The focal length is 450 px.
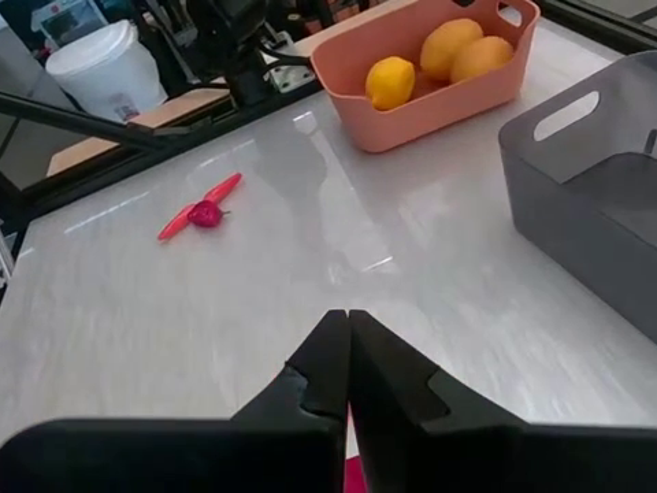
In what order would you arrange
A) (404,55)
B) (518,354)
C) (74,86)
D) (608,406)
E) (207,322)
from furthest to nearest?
(74,86) > (404,55) > (207,322) > (518,354) > (608,406)

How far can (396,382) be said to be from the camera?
0.069 metres

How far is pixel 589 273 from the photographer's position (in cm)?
29.3

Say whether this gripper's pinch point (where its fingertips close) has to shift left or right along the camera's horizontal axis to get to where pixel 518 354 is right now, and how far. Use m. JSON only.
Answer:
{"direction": "right", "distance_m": 0.117}

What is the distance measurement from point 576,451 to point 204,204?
463mm

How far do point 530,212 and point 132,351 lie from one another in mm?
345

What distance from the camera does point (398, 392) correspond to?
0.067 meters

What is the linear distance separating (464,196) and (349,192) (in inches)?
4.31

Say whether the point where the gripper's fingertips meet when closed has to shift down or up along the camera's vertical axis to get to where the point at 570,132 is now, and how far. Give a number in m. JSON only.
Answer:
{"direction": "up", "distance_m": 0.105}

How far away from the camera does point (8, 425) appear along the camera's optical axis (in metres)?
0.370

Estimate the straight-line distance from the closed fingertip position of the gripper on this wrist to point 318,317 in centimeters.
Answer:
25.0

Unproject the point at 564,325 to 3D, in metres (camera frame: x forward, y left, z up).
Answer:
(0.296, -0.154, -0.051)

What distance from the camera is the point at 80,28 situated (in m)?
2.297

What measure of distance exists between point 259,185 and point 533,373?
0.330 meters

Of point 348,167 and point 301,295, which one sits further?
point 348,167

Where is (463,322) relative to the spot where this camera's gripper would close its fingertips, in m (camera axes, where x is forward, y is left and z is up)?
(0.208, -0.089, -0.034)

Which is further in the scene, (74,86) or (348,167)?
(74,86)

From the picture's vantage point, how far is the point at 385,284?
358 millimetres

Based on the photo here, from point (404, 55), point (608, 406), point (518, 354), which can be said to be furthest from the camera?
point (404, 55)

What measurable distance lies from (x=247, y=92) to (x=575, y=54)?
38.0 centimetres

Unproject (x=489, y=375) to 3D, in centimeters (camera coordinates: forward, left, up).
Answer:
(28.8, -10.2, -8.3)

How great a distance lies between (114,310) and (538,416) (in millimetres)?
376

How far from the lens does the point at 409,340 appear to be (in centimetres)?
32.0

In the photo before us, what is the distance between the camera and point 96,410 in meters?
0.355

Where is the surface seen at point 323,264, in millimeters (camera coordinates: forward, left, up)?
(390, 5, -16)

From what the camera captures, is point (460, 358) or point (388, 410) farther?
point (460, 358)

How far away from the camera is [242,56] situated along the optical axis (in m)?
0.552
